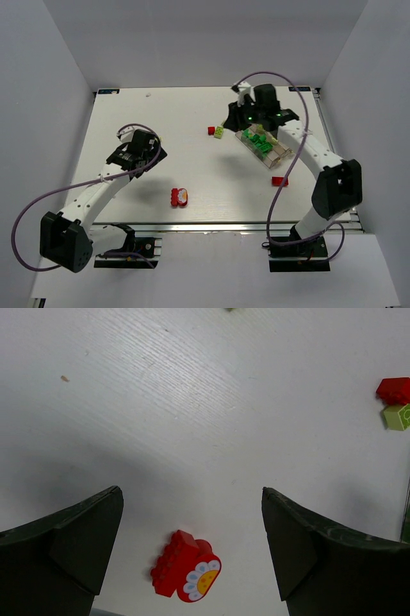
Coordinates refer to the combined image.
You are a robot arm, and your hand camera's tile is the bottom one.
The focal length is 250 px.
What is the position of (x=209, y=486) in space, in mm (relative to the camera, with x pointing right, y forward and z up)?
(10, 287, -25)

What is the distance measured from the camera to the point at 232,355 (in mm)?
258

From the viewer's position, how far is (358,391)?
1.045 ft

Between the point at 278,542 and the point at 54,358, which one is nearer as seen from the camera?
the point at 278,542

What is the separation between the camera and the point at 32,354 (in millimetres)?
207

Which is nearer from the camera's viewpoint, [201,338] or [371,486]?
[201,338]

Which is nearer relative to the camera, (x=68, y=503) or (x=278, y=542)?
(x=278, y=542)

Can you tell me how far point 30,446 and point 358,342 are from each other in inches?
14.78

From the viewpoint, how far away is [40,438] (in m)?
0.224

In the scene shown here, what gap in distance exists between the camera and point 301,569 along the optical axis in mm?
90

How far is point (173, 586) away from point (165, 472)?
12.2 cm

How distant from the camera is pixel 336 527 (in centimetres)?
8.7

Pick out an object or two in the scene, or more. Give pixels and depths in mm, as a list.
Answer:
- red studded brick [172, 562]: 264 mm

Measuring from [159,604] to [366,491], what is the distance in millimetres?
329

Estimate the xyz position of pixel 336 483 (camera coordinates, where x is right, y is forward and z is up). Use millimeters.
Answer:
(189, 346, -26)

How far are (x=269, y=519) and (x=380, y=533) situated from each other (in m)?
0.384

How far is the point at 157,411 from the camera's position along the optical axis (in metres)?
0.249

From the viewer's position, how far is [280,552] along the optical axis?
0.114m
